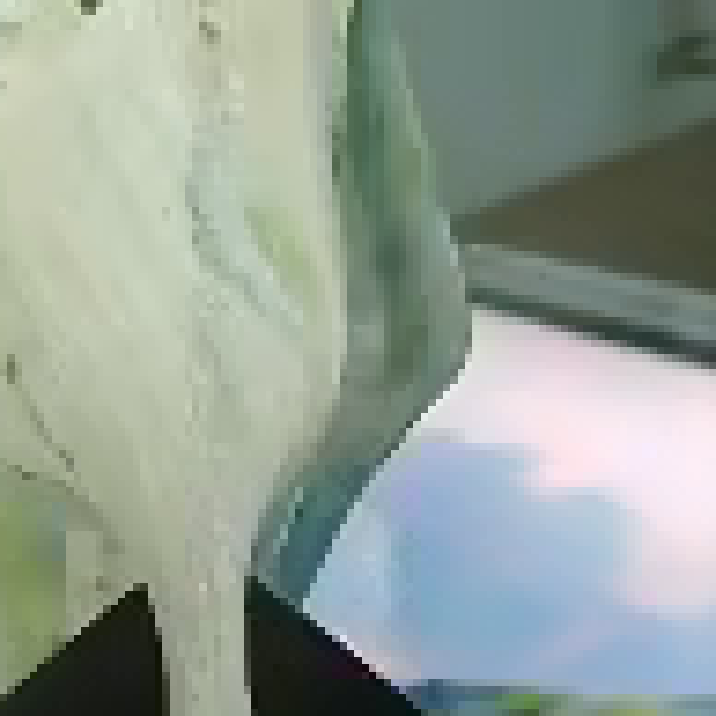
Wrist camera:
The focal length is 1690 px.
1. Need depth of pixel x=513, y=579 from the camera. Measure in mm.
Around 936 millimeters
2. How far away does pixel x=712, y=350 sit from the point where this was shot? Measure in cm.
Around 115.8 centimeters
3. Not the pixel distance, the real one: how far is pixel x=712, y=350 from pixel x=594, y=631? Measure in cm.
Around 33.9 centimeters
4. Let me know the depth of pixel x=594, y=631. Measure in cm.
Around 87.4 centimeters
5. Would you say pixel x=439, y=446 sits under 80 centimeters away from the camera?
No
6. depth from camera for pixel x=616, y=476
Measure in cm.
Around 102.3 centimeters
